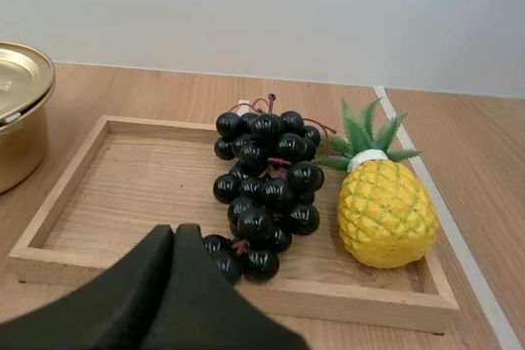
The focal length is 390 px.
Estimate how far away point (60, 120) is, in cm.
39.0
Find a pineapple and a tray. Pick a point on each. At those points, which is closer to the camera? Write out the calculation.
Pineapple: at (388, 221), depth ≈ 21.8 cm
Tray: at (139, 175), depth ≈ 31.5 cm
Comparison: 21.8 < 31.5
Answer: pineapple
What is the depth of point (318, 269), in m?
0.249
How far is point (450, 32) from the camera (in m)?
0.429
